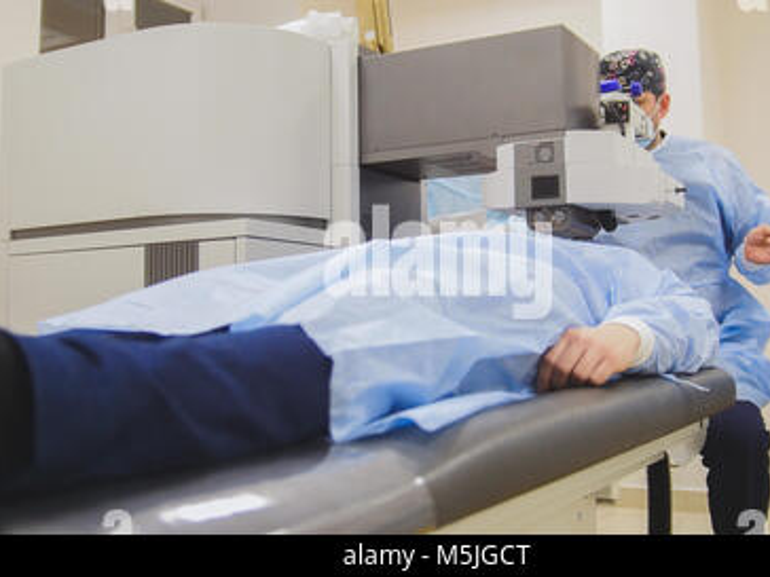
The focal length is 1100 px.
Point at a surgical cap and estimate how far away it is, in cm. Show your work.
Location: (635, 70)
Endpoints: (601, 62), (665, 77)
Size in pixels = √((665 - 601)² + (77 - 62)²) = 66 px
Actual size ≈ 17.4 cm
Depth = focal length × actual size / size in pixels = 1100 × 17.4 / 66 = 290.0 cm
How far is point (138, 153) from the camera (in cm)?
261.2
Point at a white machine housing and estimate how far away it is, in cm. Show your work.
Location: (168, 159)
Endpoints: (3, 218), (354, 96)
Size in pixels = √((354 - 3)² + (218 - 96)²) = 372 px
Actual size ≈ 89.7 cm
Depth = focal length × actual size / size in pixels = 1100 × 89.7 / 372 = 265.2 cm
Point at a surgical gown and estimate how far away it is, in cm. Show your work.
Location: (430, 320)
Endpoints: (43, 326), (709, 313)
Size in pixels = √((709 - 43)² + (326 - 313)²) = 666 px
Actual size ≈ 113.6 cm
Depth = focal length × actual size / size in pixels = 1100 × 113.6 / 666 = 187.6 cm
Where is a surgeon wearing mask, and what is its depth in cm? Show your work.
Location: (707, 271)
Endpoints: (656, 56), (766, 512)
Size in pixels = √((766 - 656)² + (512 - 56)²) = 469 px
Actual size ≈ 124.7 cm
Depth = focal length × actual size / size in pixels = 1100 × 124.7 / 469 = 292.5 cm
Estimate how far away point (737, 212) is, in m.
2.99
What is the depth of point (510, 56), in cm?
246.6
